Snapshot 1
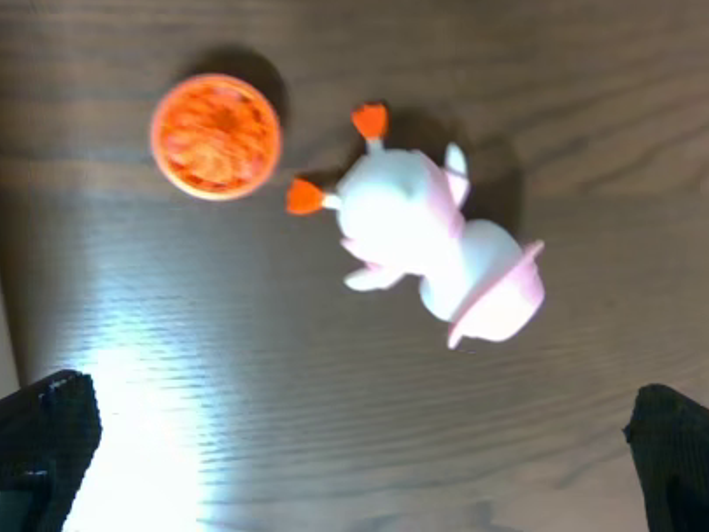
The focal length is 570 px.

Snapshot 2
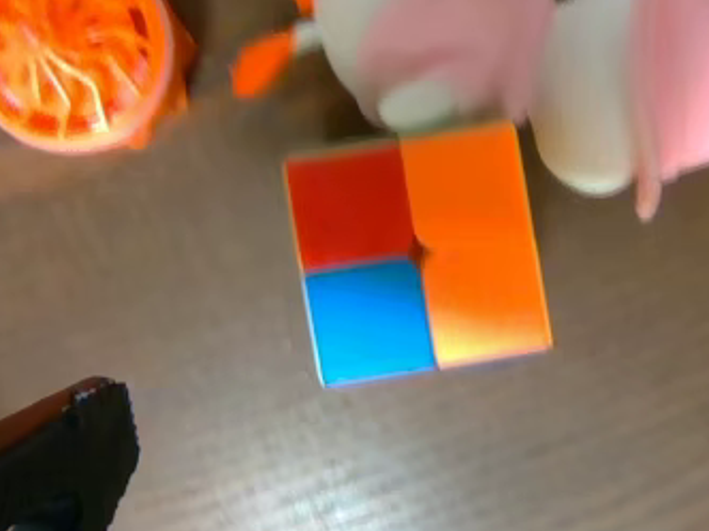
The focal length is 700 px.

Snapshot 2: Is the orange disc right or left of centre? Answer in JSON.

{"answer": "left"}

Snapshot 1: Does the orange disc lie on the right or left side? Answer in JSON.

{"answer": "left"}

